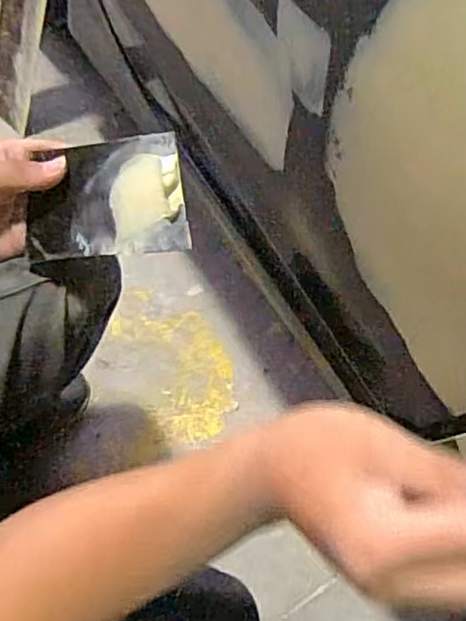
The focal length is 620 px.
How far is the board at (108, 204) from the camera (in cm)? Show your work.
Endpoints: (26, 203), (185, 202)
True span ≈ 10.6 cm
Apparent span = √((185 − 26)² + (203 − 202)²) = 159 px
Depth = focal length × true span / apparent span = 620 × 10.6 / 159 = 41.3 cm
